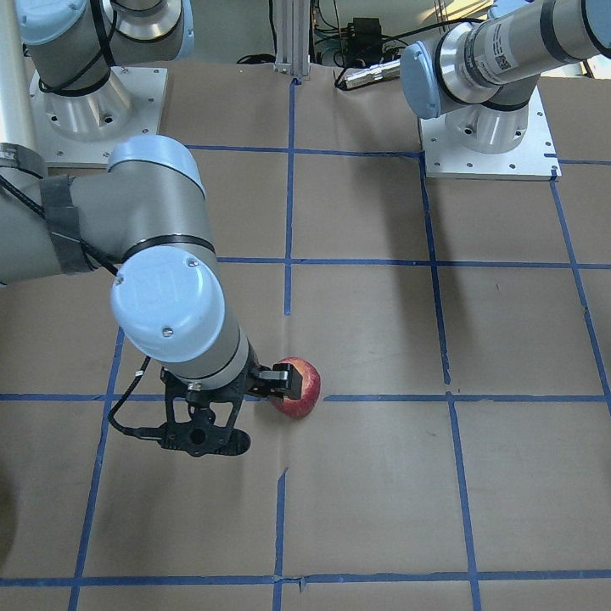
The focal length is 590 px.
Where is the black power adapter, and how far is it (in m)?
(363, 39), 2.220 m
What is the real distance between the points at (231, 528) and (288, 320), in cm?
31.1
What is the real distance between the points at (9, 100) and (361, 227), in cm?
61.6
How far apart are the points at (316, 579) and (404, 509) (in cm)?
14.3
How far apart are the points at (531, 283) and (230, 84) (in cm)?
69.1
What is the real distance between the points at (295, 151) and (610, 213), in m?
0.58
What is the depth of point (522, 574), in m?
0.75
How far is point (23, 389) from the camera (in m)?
0.84
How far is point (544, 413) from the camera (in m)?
0.86
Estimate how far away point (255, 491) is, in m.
0.79
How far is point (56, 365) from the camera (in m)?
0.86
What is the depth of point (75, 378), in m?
0.85
